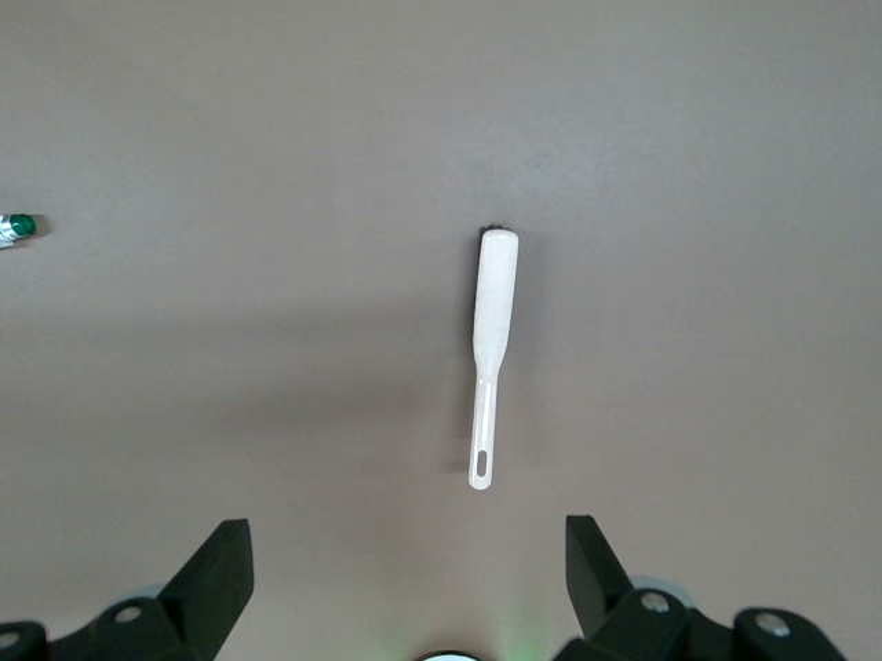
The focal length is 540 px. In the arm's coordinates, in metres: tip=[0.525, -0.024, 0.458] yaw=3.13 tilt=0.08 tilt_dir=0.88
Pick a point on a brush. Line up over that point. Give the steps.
Brush: at (488, 351)
Going straight down, the gripper lands at: (451, 313)
Offset right in the image ≈ 0.040 m
Offset up in the image ≈ -0.036 m
Image right, in the arm's axes = (cos(yaw), sin(yaw)) = (cos(3.13), sin(3.13)) = (-1.000, 0.012)
Image up, in the arm's axes = (-sin(yaw), cos(yaw)) = (-0.012, -1.000)
Move = offset right × image right + offset up × image up = 0.040 × (-1.000, 0.012) + (-0.036) × (-0.012, -1.000) = (-0.040, 0.036) m
New position = tip + move = (0.525, -0.024) + (-0.040, 0.036) = (0.485, 0.012) m
Length of the move = √((-0.040)² + 0.036²) = 0.054 m
Lined up already (within 0.02 m)? 0.054 ≥ 0.02, so no
